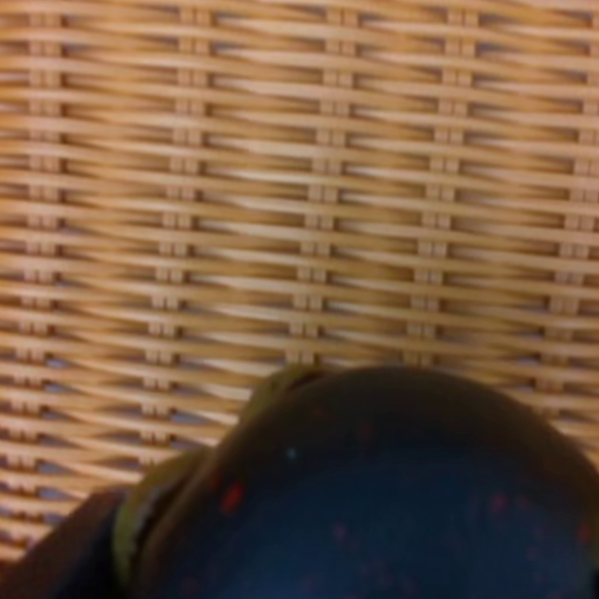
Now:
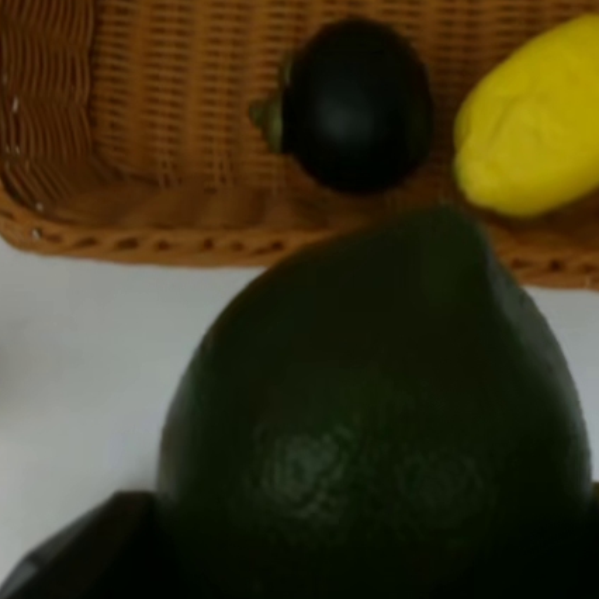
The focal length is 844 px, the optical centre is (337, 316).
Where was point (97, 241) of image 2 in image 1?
out of view
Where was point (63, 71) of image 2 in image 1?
out of view
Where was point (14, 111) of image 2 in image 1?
out of view
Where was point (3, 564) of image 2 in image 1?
out of view
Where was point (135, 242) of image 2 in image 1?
out of view
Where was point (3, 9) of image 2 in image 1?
out of view
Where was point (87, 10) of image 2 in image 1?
out of view
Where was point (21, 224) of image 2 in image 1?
out of view
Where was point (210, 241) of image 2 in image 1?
out of view
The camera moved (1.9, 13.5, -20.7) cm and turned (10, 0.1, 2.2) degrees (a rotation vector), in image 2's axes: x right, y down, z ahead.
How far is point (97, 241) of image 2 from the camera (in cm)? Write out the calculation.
Same point in image 1: out of view, so can't triangulate
Estimated depth ≈ 30.6 cm
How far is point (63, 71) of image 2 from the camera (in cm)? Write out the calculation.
Same point in image 1: out of view, so can't triangulate
Estimated depth ≈ 34.7 cm
